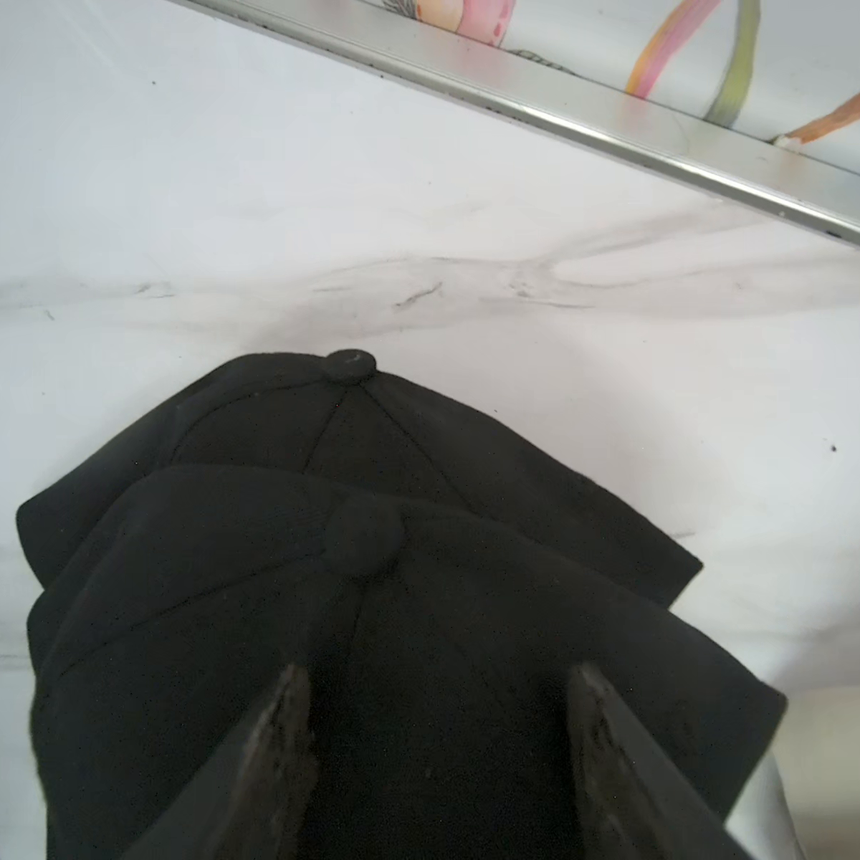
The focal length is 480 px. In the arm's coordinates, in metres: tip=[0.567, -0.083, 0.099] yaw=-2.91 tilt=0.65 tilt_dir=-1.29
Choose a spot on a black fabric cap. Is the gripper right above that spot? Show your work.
Black fabric cap: pixel (333, 419)
Where the gripper would land: (449, 608)
Error right in the picture ≈ -0.028 m
Error up in the picture ≈ 0.055 m
Picture right, in the arm's axes = (cos(yaw), sin(yaw)) = (cos(-2.91), sin(-2.91)) = (-0.973, -0.230)
Picture up, in the arm's axes = (-sin(yaw), cos(yaw)) = (0.230, -0.973)
Move = error right × picture right + error up × picture up = -0.028 × (-0.973, -0.230) + 0.055 × (0.230, -0.973) = (0.040, -0.047) m
Goal = tip + move = (0.567, -0.083) + (0.040, -0.047) = (0.607, -0.130) m
Length of the move = √(0.040² + (-0.047)²) = 0.062 m
Lined up (within 0.02 m)? 0.062 ≥ 0.02, so no
